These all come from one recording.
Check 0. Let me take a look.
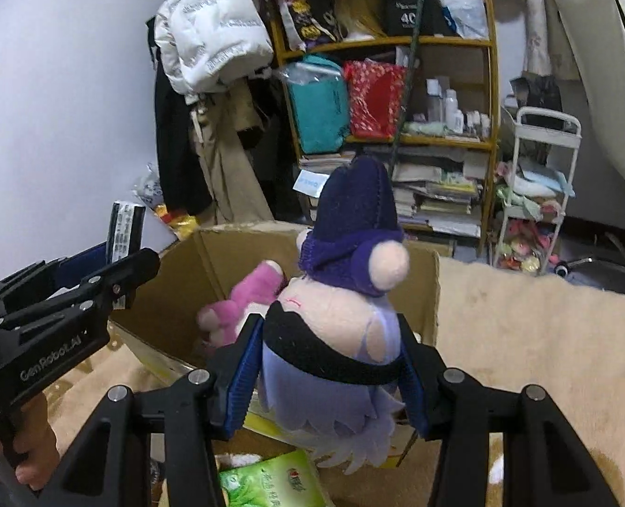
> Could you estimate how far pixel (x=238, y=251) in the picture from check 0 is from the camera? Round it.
Approximately 11 in.
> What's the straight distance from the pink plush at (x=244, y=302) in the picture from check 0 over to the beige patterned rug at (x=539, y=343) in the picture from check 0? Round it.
Approximately 12 in.
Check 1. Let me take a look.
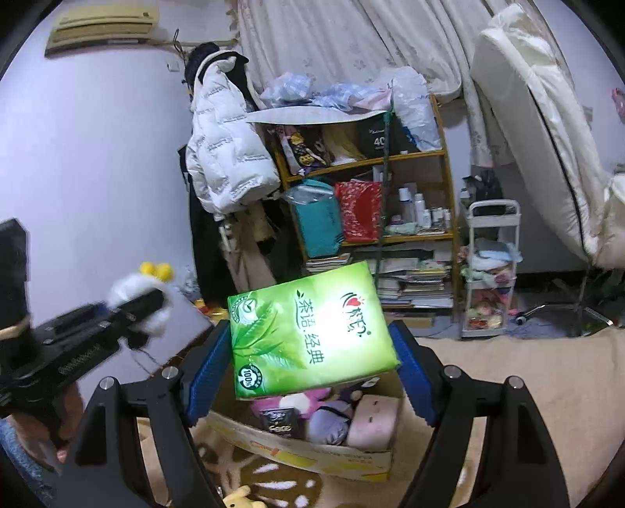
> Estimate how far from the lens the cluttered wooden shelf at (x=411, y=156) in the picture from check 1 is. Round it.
Approximately 31 in.
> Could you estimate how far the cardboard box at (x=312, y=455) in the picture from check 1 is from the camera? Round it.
Approximately 7 in.
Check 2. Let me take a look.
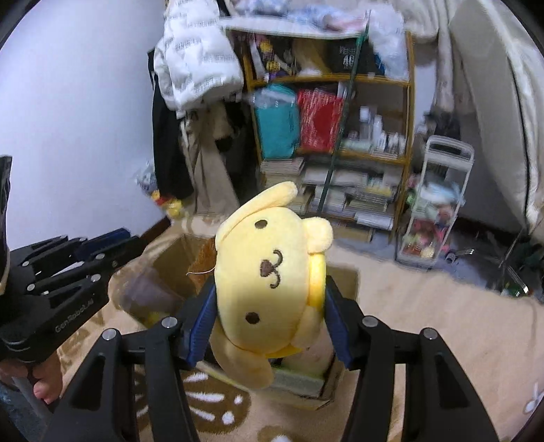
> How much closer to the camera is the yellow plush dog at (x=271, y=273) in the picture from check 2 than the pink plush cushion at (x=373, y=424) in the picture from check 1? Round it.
5 in.
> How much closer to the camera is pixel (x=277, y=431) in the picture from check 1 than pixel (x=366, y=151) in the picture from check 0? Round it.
28 in.
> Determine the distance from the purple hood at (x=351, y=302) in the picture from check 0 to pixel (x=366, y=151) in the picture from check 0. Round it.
Approximately 37 in.
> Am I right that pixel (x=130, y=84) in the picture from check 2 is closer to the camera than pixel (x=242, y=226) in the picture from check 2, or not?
No.
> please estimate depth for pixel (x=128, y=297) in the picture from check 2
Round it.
Approximately 8 in.
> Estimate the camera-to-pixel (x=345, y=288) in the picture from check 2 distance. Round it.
Approximately 9 in.
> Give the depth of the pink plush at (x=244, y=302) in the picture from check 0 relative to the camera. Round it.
Approximately 10 in.
